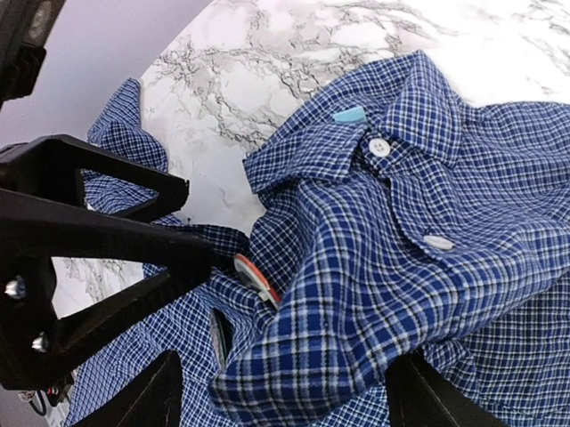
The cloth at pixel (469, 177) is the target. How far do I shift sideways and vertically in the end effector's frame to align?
Right 11.7 centimetres / up 3.5 centimetres

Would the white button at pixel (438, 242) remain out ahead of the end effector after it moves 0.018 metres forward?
Yes

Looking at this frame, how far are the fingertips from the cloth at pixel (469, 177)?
15.4 centimetres

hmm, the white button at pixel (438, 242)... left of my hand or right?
Right

